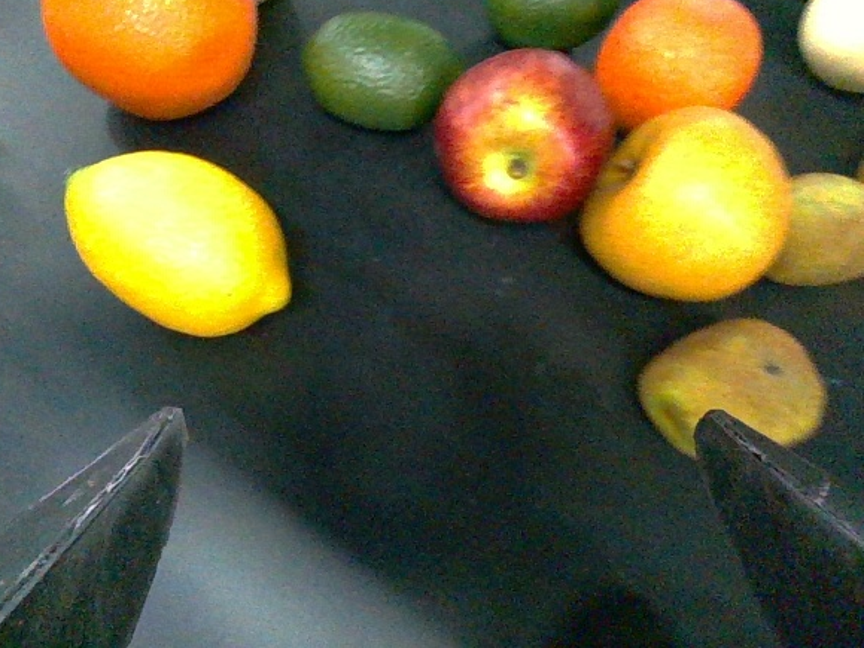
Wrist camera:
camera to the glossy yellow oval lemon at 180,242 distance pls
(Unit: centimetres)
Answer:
Approximately 20.4 centimetres.
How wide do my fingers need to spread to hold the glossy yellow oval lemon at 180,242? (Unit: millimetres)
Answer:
Approximately 70 millimetres.
